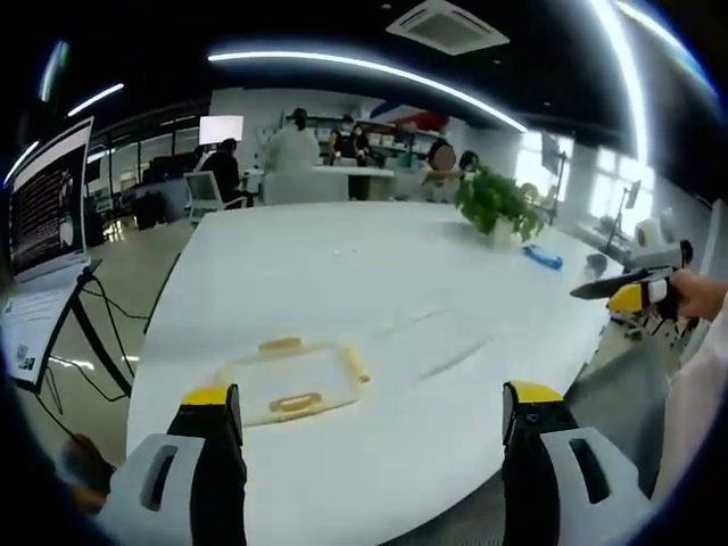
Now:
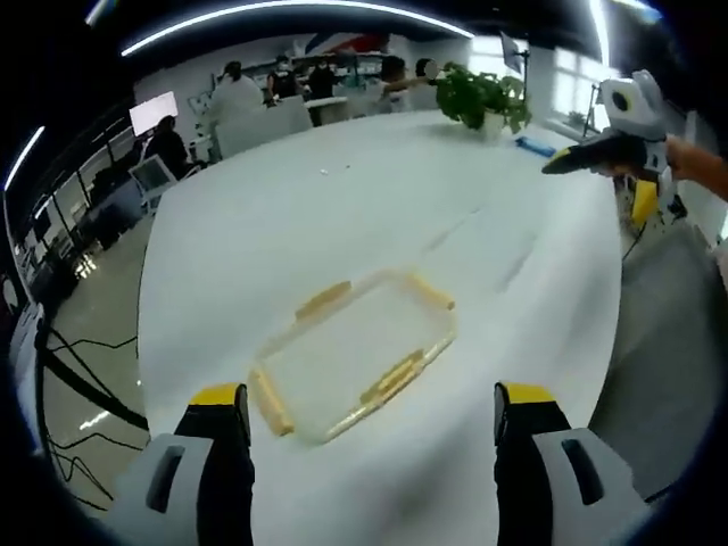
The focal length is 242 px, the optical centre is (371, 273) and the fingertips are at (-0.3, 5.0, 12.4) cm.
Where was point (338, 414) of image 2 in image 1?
[257, 413]
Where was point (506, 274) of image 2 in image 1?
[430, 370]
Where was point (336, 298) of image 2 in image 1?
[288, 347]
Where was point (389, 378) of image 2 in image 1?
[290, 401]
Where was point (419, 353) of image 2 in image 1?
[317, 396]
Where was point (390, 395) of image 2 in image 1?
[291, 417]
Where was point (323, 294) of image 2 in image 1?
[278, 340]
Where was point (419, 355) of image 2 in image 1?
[317, 397]
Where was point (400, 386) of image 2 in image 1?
[300, 414]
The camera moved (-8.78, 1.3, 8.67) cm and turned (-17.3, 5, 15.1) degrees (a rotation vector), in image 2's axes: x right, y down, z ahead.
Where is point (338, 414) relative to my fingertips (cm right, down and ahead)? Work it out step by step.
In image 1: (257, 413)
Lens distortion: too large to triangulate
Depth by eye: about 16.6 cm
Right of the camera: about -2.6 cm
Down from the camera: about 11.2 cm
From the fingertips = (right, down, depth) - fingertips = (-2.6, 11.2, 16.6) - (-0.3, 5.0, 12.4) = (-2.3, 6.2, 4.2) cm
Would closing now pinch that exact spot? no
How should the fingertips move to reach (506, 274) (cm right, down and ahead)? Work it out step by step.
In image 1: (430, 370)
Lens distortion: too large to triangulate
Depth by eye: about 25.9 cm
Right of the camera: about 16.3 cm
Down from the camera: about 0.2 cm
From the fingertips = (right, down, depth) - fingertips = (16.3, 0.2, 25.9) - (-0.3, 5.0, 12.4) = (16.6, -4.8, 13.5) cm
Would closing now pinch that exact spot? no
